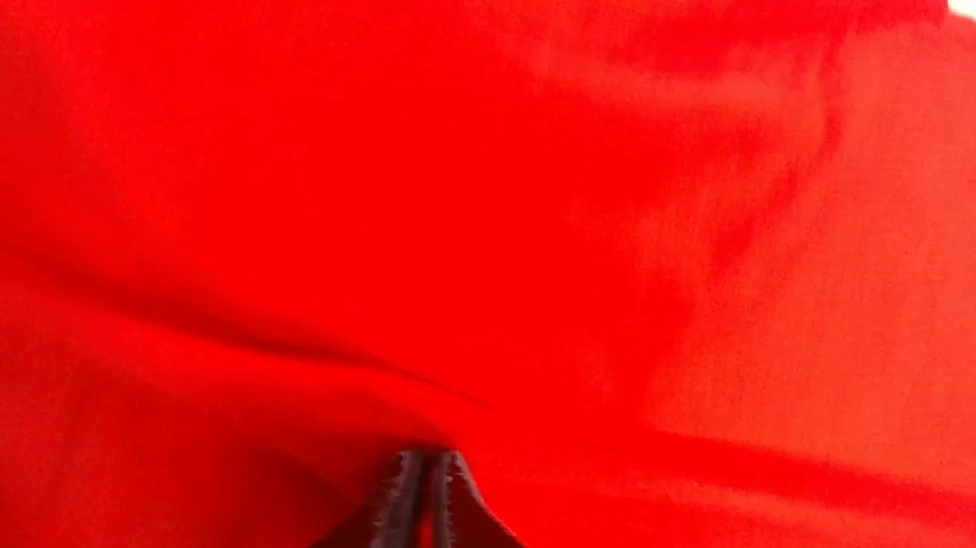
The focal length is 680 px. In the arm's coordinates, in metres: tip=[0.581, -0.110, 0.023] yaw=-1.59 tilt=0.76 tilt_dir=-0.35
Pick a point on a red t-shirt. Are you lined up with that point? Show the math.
Red t-shirt: at (456, 184)
Going straight down, the gripper lands at: (429, 458)
Gap right in the image ≈ 0.005 m
Gap up in the image ≈ 0.059 m
Image right, in the arm's axes = (cos(yaw), sin(yaw)) = (cos(-1.59), sin(-1.59)) = (-0.019, -1.000)
Image up, in the arm's axes = (-sin(yaw), cos(yaw)) = (1.000, -0.019)
Move = gap right * image right + gap up * image up = 0.005 * (-0.019, -1.000) + 0.059 * (1.000, -0.019) = (0.059, -0.006) m
Goal = tip + move = (0.581, -0.110) + (0.059, -0.006) = (0.640, -0.116) m
Length of the move = sqrt(0.059^2 + (-0.006)^2) = 0.059 m
Lined up (within 0.02 m)? 0.059 >= 0.02, so no
